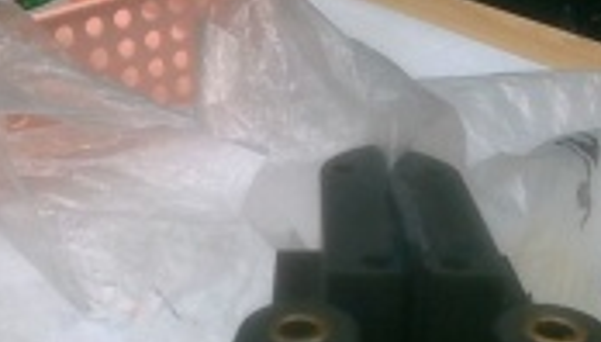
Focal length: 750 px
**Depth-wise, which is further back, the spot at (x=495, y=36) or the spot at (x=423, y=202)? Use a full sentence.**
Of the pair the spot at (x=495, y=36) and the spot at (x=423, y=202), the one farther out is the spot at (x=495, y=36).

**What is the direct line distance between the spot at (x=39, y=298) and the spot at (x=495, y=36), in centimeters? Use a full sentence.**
A string stretched from the spot at (x=39, y=298) to the spot at (x=495, y=36) would measure 34.7 centimetres.

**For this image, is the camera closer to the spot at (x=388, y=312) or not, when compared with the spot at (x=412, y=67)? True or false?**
True.

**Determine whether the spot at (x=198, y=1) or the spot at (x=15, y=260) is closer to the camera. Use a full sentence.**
Between the spot at (x=198, y=1) and the spot at (x=15, y=260), the one more in the foreground is the spot at (x=15, y=260).

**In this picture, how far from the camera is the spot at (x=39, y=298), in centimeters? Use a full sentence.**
The distance between the lens and the spot at (x=39, y=298) is 29.8 centimetres.

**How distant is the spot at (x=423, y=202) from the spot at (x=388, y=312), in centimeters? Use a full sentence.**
Measured in 3D, the distance from the spot at (x=388, y=312) to the spot at (x=423, y=202) is 2.0 centimetres.

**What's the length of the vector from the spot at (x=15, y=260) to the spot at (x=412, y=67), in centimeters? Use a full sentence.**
Between the spot at (x=15, y=260) and the spot at (x=412, y=67), the distance is 25.8 centimetres.

